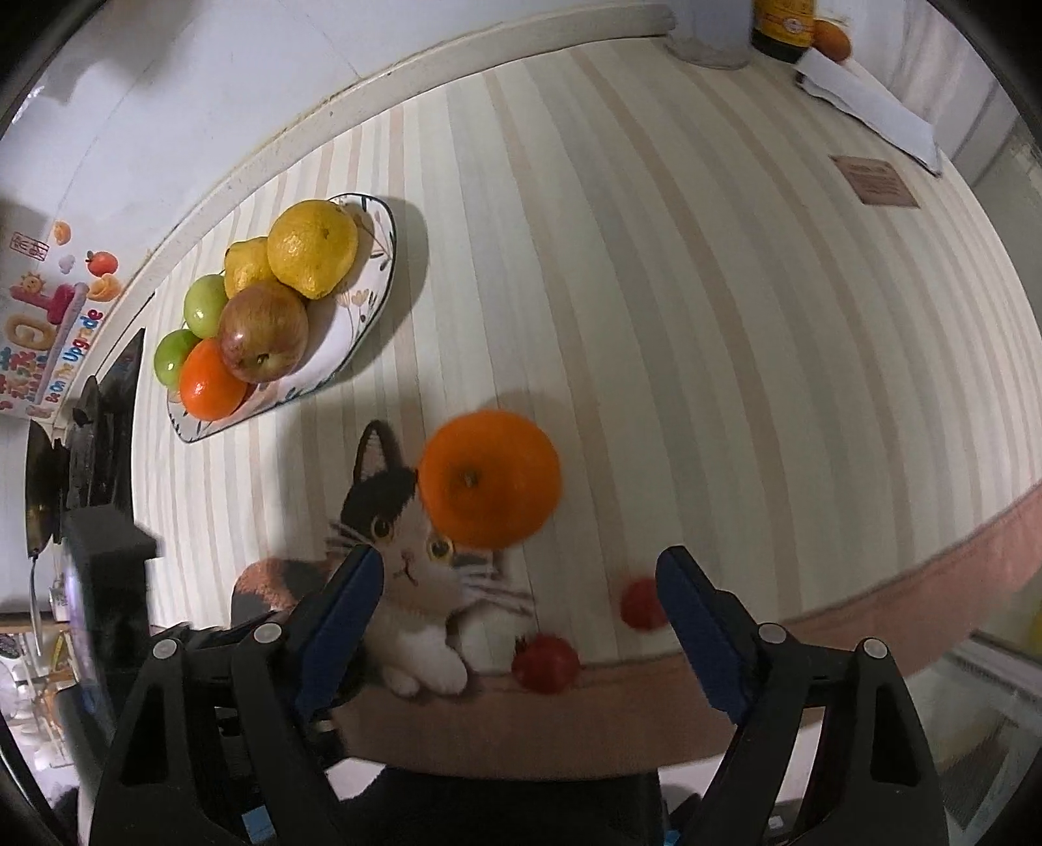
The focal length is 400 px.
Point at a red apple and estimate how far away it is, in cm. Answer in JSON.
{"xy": [262, 330], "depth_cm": 19.4}
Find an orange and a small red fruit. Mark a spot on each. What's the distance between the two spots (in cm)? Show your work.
Orange: pixel (490, 468), depth ≈ 15.8 cm
Small red fruit: pixel (544, 665), depth ≈ 16.4 cm
Difference across the image ≈ 9.5 cm
Depth difference = 16.4 - 15.8 = 0.6 cm
Total distance = sqrt(difference across the image^2 + depth difference^2) = sqrt(9.5^2 + 0.6^2) = 9.5 cm
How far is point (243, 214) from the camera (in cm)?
32.4
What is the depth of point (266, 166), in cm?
29.6
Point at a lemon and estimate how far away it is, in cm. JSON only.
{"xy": [312, 242], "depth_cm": 19.5}
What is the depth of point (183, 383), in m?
0.218
